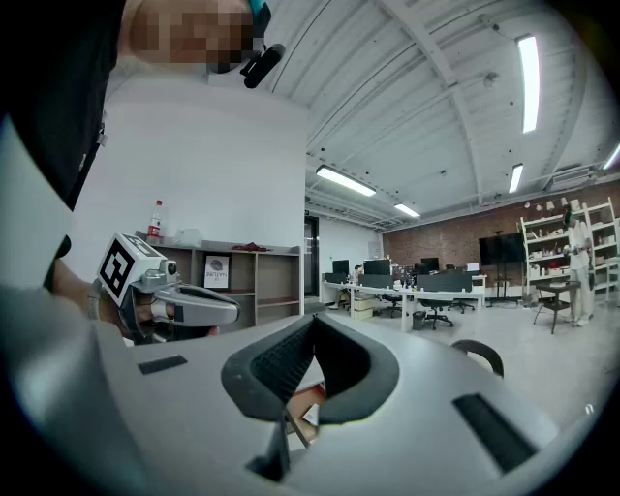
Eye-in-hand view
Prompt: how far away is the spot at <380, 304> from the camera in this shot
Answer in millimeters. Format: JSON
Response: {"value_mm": 4007}

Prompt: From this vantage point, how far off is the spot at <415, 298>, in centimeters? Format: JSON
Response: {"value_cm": 241.3}

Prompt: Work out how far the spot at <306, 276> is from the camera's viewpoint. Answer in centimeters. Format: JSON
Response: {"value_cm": 429.5}

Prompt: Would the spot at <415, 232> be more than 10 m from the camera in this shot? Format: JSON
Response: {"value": false}

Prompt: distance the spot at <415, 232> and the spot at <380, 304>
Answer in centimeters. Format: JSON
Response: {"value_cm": 292.2}

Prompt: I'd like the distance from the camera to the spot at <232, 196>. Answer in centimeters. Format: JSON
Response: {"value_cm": 85.1}

